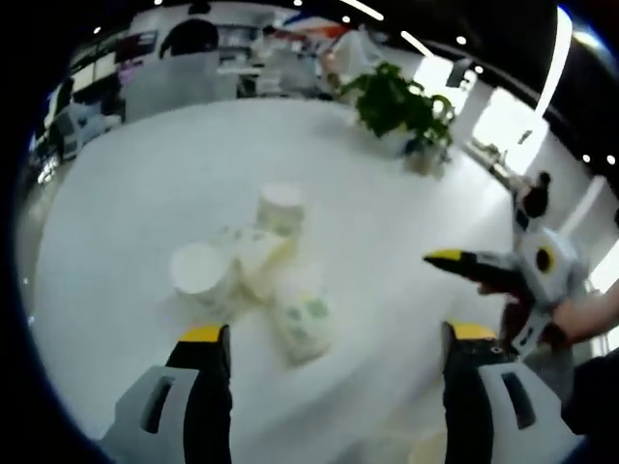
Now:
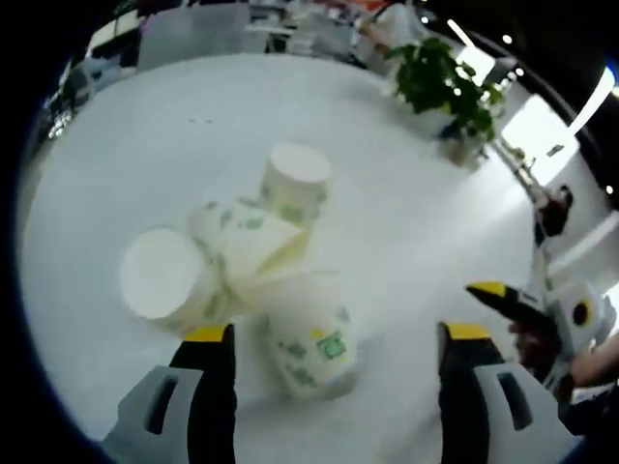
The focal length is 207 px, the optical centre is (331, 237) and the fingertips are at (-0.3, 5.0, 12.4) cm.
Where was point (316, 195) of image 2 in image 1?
[297, 215]
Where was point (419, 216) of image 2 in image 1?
[388, 223]
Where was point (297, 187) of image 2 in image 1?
[283, 211]
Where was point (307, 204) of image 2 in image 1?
[292, 222]
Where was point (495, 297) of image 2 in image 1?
[451, 261]
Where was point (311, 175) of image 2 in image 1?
[291, 201]
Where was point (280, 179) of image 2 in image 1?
[270, 207]
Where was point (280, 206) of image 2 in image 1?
[274, 226]
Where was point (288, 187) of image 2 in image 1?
[277, 211]
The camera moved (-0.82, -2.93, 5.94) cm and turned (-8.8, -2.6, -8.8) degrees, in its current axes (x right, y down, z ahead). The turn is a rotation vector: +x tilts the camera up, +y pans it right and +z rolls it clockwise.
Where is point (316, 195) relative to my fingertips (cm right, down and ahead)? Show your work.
Match in image 1: (297, 215)
Lens distortion: small
With the camera's turn undone = (297, 215) rotated by (8.8, 2.6, 8.8) degrees = (312, 178)
Parallax in y = 178 − 195 = -17 px
Pixels from centre = 178 − 237 = -59 px
Depth = (focal length × move down − pixels from centre × move ahead) ÷ parallax = (207 × (-2.93) − (-59) × 5.94) ÷ (-17) = (-606.51 − (-350.46)) ÷ (-17) = -256.05 ÷ (-17) = 15.1 cm
Right of the camera = (x − centre x) × depth ÷ focal length = (316 − 331) × 15.1 ÷ 207 = -1.1 cm
Down from the camera = (y − centre y) × depth ÷ focal length = (195 − 237) × 15.1 ÷ 207 = -3.1 cm
From the fingertips = (right, down, depth) − fingertips = (-1.1, -3.1, 15.1) − (-0.3, 5.0, 12.4) = (-0.8, -8.1, 2.7) cm
Between the fingers? no
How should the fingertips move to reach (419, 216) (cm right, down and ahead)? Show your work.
Match in image 1: (388, 223)
Lens distortion: too large to triangulate
Estimated depth ≈ 29.6 cm
Right of the camera ≈ 13.5 cm
Down from the camera ≈ -3.3 cm
From the fingertips = (right, down, depth) − fingertips = (13.5, -3.3, 29.6) − (-0.3, 5.0, 12.4) = (13.8, -8.3, 17.2) cm
Between the fingers? no
